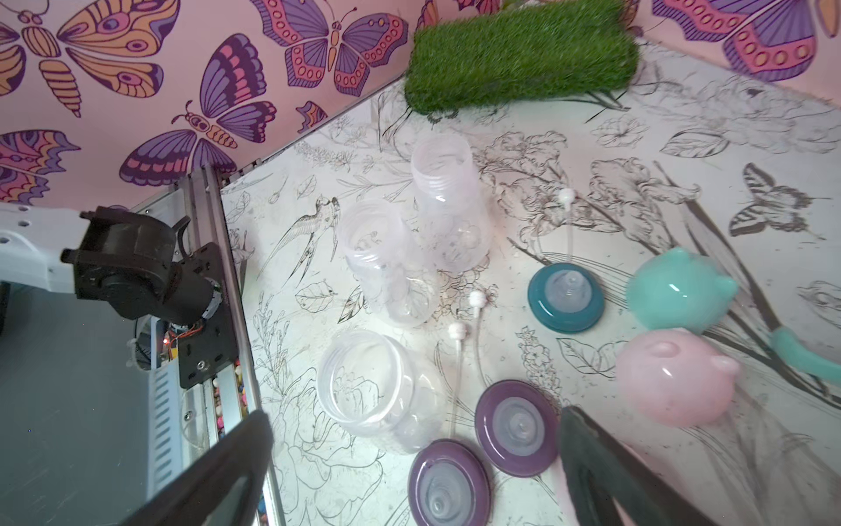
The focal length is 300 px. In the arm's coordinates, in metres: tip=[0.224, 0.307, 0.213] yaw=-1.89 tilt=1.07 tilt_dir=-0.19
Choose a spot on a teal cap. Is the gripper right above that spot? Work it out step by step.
Teal cap: pixel (678, 286)
Going straight down, the gripper lands at: (466, 453)
Offset right in the picture ≈ 0.187 m
Offset up in the picture ≈ 0.108 m
Picture right, in the arm's axes = (cos(yaw), sin(yaw)) = (cos(-1.89), sin(-1.89)) = (-0.314, -0.949)
Picture up, in the arm's axes = (-sin(yaw), cos(yaw)) = (0.949, -0.314)
Move = offset right * picture right + offset up * picture up = 0.187 * (-0.314, -0.949) + 0.108 * (0.949, -0.314) = (0.044, -0.211) m
Target = tip + move = (0.224, 0.307) + (0.044, -0.211) = (0.268, 0.096) m
Distance to move = sqrt(0.044^2 + (-0.211)^2) = 0.216 m
Lined up (within 0.02 m)? 0.216 >= 0.02, so no
